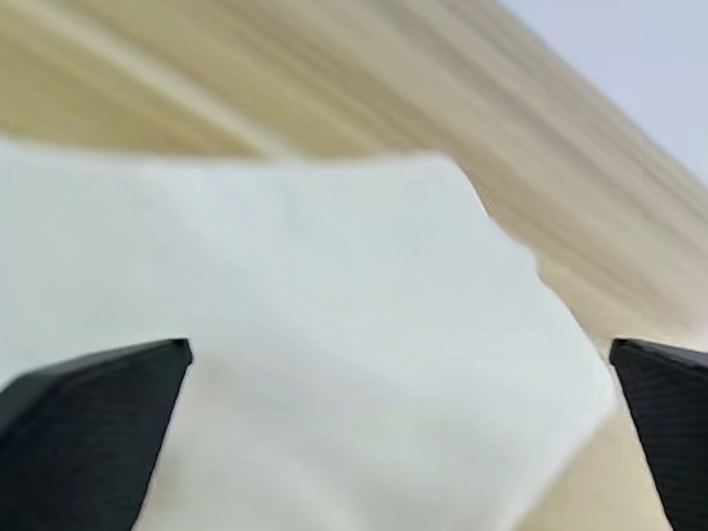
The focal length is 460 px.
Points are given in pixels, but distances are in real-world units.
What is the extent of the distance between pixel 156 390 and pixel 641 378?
0.305ft

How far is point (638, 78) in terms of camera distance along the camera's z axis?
1.510 feet

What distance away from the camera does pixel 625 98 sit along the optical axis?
477 mm

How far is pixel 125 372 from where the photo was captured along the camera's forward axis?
0.250 feet

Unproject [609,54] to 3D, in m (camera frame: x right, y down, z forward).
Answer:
(0.237, -0.194, 0.449)

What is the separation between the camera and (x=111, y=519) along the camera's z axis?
0.070m

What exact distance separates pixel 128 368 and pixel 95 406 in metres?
0.011

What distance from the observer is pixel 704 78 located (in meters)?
0.447

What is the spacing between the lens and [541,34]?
443 millimetres

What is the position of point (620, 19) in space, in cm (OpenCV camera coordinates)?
(23.3, -21.4, 42.6)

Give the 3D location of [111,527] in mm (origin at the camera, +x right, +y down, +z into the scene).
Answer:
(-38, 41, 70)

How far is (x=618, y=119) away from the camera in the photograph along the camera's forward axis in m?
0.478

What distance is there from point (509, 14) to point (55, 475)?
478mm

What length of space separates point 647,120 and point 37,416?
57.6 centimetres

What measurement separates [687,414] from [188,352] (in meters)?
0.096

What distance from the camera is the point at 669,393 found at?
77 millimetres

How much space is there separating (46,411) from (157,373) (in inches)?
1.18

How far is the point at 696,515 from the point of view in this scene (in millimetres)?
68
